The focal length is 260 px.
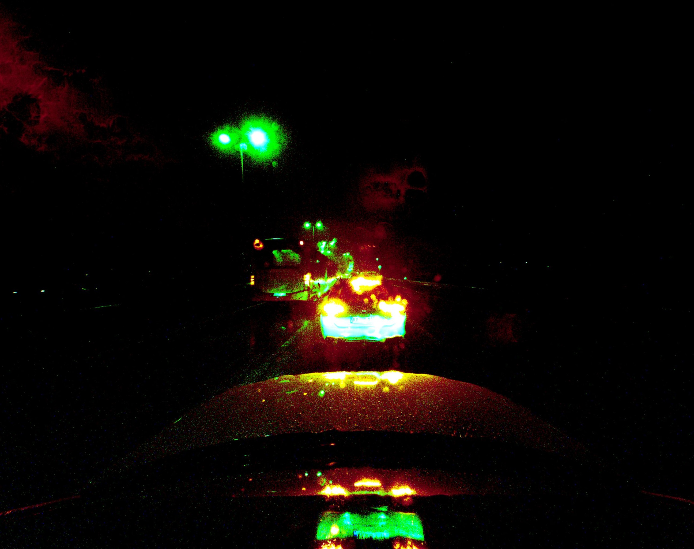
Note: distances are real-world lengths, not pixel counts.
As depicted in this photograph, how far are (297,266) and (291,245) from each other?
91cm

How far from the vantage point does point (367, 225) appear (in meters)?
4.87

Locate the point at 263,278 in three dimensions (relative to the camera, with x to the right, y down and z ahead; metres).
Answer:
(-3.70, 0.22, 10.94)

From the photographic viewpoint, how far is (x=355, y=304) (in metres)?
4.82

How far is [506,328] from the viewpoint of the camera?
7.04 m

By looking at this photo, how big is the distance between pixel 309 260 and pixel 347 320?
261 inches

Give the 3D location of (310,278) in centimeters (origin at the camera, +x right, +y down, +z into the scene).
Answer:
(-180, 24, 1118)

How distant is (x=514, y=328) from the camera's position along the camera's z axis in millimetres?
6968

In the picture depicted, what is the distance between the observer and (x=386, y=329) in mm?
4696

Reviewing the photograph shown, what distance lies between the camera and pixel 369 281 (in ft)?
17.1

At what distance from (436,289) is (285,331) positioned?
13802 mm

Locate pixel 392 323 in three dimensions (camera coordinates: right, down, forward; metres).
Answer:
(0.75, 0.92, 4.79)

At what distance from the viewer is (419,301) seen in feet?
46.0

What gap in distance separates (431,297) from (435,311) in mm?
5829

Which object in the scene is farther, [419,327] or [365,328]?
[419,327]

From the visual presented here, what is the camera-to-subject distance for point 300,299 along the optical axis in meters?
11.0

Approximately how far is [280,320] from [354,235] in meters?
7.25

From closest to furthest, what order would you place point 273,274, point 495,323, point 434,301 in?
1. point 495,323
2. point 273,274
3. point 434,301

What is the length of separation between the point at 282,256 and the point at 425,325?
6.42 meters

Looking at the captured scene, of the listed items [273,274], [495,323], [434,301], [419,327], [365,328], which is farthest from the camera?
[434,301]

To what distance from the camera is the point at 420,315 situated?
9.39 m

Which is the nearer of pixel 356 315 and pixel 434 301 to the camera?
pixel 356 315
